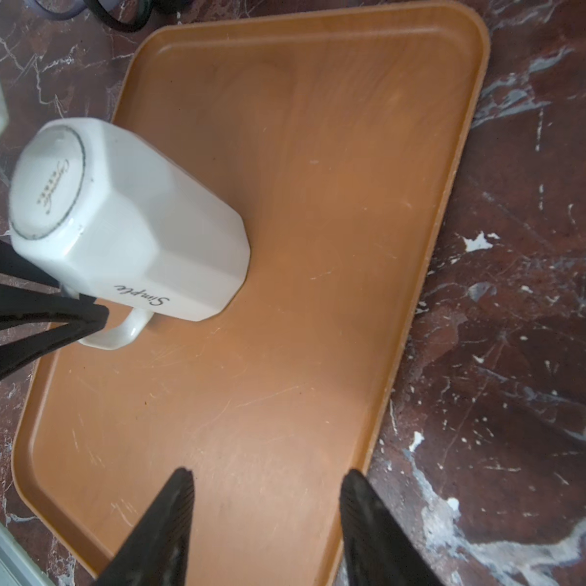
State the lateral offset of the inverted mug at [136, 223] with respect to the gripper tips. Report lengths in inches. Left: 2.0 in.
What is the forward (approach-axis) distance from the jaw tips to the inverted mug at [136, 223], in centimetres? 7.7 cm.
